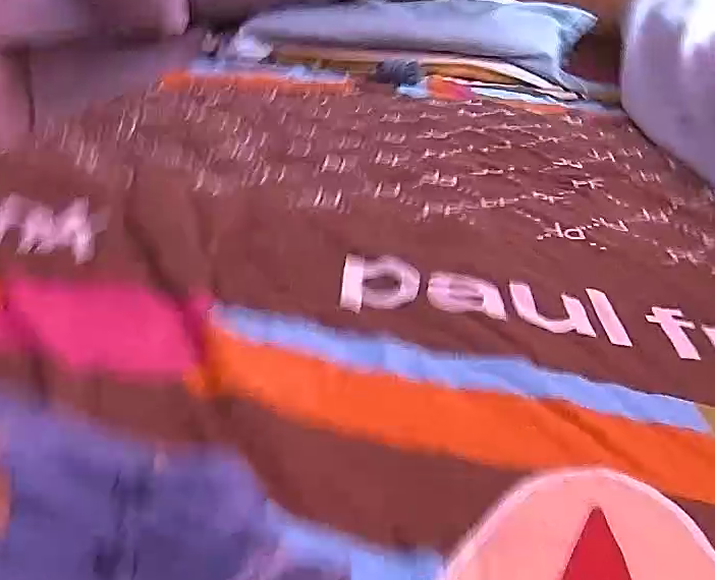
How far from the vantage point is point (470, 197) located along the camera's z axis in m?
0.644

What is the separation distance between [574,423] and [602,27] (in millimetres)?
1446

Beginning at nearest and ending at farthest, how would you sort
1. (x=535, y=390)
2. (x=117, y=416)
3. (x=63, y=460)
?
(x=63, y=460)
(x=117, y=416)
(x=535, y=390)

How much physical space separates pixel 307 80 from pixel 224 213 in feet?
2.295

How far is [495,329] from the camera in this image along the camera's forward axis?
1.359ft

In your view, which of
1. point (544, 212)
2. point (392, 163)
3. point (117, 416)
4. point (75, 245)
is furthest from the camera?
point (392, 163)

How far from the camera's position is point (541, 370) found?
0.376m

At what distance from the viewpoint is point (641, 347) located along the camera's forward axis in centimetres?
40.9

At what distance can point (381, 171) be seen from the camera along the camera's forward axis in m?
0.716

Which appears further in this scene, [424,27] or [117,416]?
[424,27]

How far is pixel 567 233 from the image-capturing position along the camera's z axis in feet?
1.896

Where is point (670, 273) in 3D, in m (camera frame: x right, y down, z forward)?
(0.227, -0.019, 0.519)

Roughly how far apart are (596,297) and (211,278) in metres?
0.240

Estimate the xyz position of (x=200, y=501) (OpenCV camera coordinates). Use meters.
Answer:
(-0.051, 0.069, 0.240)

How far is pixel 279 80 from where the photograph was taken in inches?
47.42

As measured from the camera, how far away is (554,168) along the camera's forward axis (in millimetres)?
770

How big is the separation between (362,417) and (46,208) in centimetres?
36.0

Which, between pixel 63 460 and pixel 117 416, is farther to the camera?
pixel 117 416

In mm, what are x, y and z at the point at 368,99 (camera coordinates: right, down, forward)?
(23, -279, 1096)

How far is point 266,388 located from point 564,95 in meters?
1.061

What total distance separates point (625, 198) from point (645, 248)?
13.9 centimetres

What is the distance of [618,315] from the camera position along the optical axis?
446 millimetres

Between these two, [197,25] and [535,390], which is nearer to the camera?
[535,390]
